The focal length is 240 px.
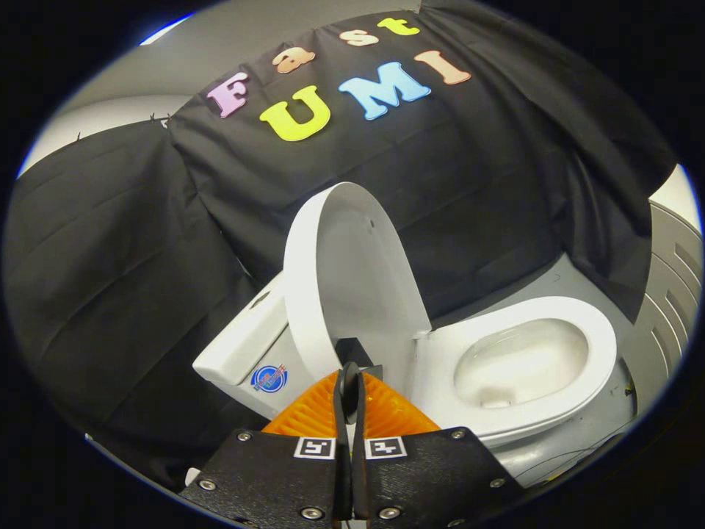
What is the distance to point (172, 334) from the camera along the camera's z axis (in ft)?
2.170

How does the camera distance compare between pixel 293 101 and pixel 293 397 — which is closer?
pixel 293 397

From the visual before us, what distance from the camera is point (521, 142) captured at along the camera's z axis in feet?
2.695

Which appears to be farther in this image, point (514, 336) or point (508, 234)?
point (508, 234)

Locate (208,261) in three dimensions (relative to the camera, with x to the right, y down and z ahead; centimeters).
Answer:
(-61.3, -1.9, 90.1)

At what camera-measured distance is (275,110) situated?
3.076ft

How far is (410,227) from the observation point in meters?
1.044

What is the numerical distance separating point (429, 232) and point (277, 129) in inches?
36.59

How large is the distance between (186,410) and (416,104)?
173.0 cm

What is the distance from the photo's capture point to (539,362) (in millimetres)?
374

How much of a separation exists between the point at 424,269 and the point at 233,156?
112.0cm

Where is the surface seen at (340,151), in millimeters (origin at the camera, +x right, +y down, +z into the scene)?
(-56, -582, 975)

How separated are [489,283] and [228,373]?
48.22 inches

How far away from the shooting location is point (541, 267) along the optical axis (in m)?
1.032

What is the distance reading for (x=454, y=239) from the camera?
1.045 meters

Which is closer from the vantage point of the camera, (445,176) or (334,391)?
(334,391)

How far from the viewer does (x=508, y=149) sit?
2.796 feet

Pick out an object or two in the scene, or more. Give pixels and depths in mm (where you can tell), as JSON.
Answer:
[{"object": "grey floor", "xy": [540, 283], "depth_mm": 961}, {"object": "open bowl", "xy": [518, 364], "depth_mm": 408}, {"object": "tank", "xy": [242, 345], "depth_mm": 257}, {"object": "white toilet lid", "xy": [349, 272]}, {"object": "grey ribbed panel", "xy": [668, 294]}, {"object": "white seat", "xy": [595, 334]}]
